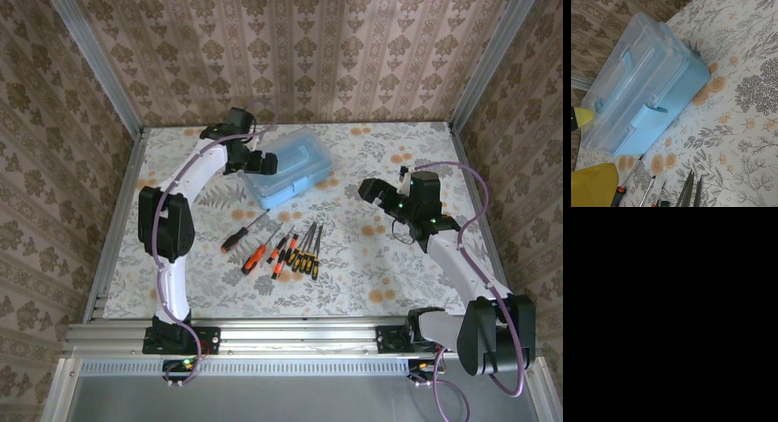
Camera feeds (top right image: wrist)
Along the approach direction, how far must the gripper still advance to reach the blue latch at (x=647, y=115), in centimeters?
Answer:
19.0
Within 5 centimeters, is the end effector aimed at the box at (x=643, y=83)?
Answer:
no
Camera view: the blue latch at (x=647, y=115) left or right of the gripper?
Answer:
left
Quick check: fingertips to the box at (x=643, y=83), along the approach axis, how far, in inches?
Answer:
7.6
